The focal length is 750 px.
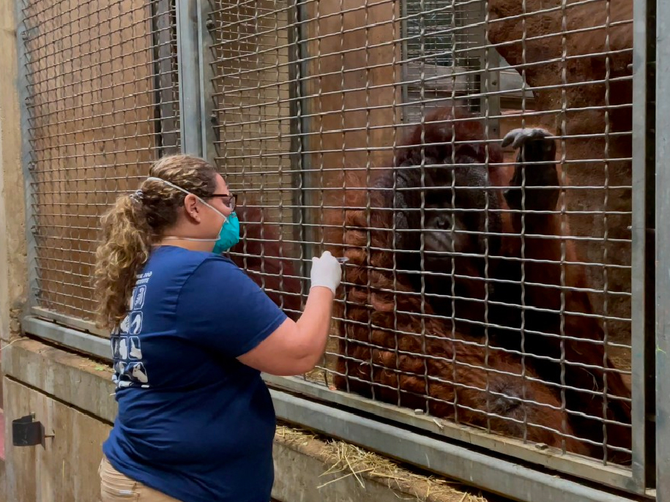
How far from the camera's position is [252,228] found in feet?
11.5

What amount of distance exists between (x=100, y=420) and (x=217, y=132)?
5.34ft

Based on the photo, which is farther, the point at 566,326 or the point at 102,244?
the point at 566,326

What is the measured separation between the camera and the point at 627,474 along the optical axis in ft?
5.54

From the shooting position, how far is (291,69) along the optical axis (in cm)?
349

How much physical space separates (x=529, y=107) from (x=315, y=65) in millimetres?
1631

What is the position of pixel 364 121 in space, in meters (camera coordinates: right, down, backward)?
(0.16, -0.70, -4.09)

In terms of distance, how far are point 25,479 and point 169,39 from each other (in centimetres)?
287

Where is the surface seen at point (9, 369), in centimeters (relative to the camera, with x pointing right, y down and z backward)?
(-204, 75, -472)

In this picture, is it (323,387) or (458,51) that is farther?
(323,387)

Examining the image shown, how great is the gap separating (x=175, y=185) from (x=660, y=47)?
126 centimetres

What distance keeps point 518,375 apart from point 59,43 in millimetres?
3677

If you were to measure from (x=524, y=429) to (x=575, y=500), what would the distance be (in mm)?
238

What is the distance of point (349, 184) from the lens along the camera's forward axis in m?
2.79

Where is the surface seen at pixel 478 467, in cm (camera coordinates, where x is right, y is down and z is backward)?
(39, 59, -205)

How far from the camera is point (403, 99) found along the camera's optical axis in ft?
8.75

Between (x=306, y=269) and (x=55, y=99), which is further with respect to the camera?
(x=55, y=99)

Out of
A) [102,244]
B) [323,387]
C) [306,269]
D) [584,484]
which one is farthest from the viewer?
[306,269]

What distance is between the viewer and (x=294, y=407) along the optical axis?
2723 mm

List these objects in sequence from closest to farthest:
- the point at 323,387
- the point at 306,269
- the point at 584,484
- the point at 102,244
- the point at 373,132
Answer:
the point at 584,484 < the point at 102,244 < the point at 323,387 < the point at 306,269 < the point at 373,132

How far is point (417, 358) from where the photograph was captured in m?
2.43

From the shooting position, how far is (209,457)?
1.98 meters

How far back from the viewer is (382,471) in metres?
2.32
